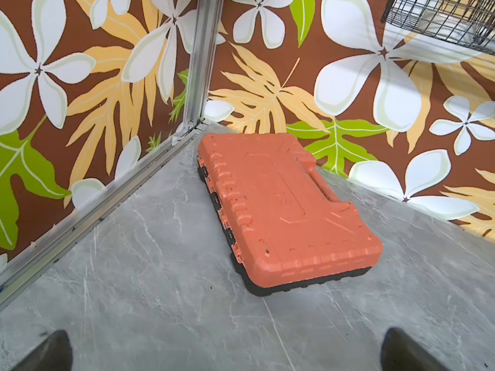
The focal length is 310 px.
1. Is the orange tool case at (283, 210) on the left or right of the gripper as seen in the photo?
right
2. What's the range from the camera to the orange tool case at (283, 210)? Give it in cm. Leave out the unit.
41.9
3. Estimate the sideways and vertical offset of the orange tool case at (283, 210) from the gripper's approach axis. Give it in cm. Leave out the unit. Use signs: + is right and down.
[8.3, 14.3]
